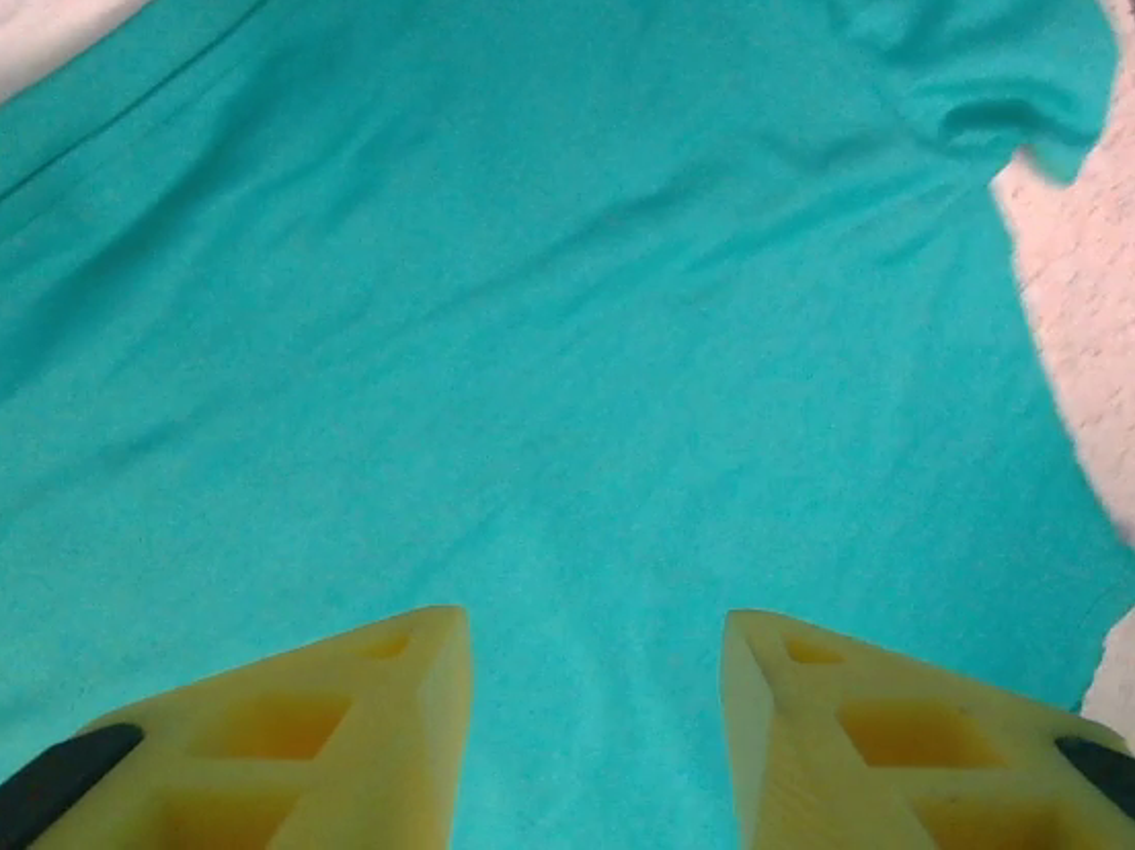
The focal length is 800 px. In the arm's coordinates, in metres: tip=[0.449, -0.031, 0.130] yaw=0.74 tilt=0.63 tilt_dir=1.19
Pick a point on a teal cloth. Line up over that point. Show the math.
Teal cloth: at (514, 249)
Spot straight below the gripper: (328, 413)
Error right in the image ~ 0.051 m
Error up in the image ~ 0.036 m
Image right, in the arm's axes = (cos(yaw), sin(yaw)) = (cos(0.74), sin(0.74)) = (0.738, 0.674)
Image up, in the arm's axes = (-sin(yaw), cos(yaw)) = (-0.674, 0.738)
Move = error right * image right + error up * image up = 0.051 * (0.738, 0.674) + 0.036 * (-0.674, 0.738) = (0.013, 0.061) m
Goal = tip + move = (0.449, -0.031) + (0.013, 0.061) = (0.462, 0.030) m
Length of the move = sqrt(0.013**2 + 0.061**2) = 0.062 m
Lined up already (within 0.02 m)? 0.062 >= 0.02, so no
